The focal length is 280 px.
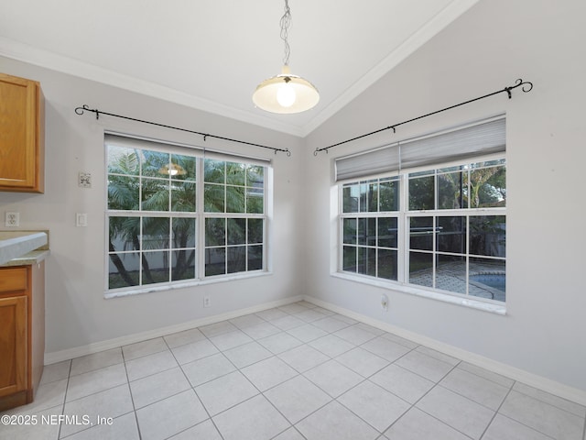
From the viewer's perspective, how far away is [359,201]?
144 inches

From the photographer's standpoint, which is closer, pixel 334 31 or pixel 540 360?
pixel 540 360

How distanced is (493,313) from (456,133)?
5.30 ft

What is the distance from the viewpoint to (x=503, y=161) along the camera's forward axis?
7.97 feet

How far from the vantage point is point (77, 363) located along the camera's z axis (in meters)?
2.43

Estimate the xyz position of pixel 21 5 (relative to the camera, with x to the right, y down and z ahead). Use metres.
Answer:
(-1.97, -1.56, 2.03)

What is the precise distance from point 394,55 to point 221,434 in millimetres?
3583

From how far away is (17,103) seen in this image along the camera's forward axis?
2117 millimetres

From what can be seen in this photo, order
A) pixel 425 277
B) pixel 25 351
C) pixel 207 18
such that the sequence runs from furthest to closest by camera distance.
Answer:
pixel 425 277
pixel 207 18
pixel 25 351

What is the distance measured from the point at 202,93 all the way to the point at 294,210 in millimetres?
1915

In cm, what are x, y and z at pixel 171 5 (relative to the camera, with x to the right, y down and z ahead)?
(-95, -167, 218)

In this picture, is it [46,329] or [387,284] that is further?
[387,284]

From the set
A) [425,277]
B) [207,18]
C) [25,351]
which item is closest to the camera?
[25,351]

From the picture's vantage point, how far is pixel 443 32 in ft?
8.61

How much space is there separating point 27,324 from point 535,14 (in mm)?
4321

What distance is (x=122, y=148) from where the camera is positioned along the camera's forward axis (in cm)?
290

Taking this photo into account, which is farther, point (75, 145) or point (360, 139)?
point (360, 139)

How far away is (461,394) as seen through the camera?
2.02 metres

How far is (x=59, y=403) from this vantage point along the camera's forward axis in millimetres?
1913

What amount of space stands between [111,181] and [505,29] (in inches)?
149

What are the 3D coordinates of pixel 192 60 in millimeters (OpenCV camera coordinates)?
(-968, -1543, 2707)

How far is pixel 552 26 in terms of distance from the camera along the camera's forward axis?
2064 millimetres

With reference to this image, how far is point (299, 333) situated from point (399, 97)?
9.07ft
